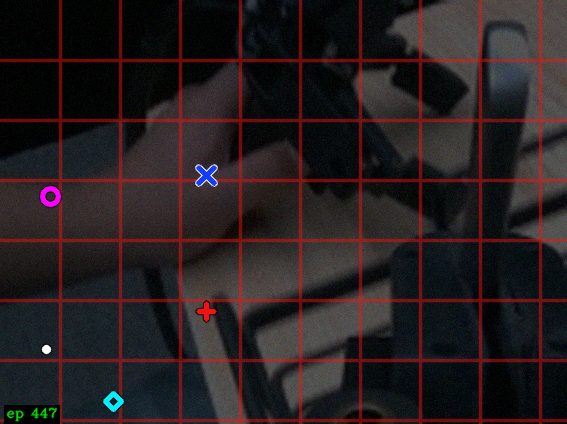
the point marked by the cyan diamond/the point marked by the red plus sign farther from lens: the point marked by the cyan diamond
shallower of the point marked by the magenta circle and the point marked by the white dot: the point marked by the magenta circle
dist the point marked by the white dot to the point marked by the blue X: 43.2in
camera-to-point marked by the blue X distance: 14.3in
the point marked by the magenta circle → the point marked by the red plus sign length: 3.6in
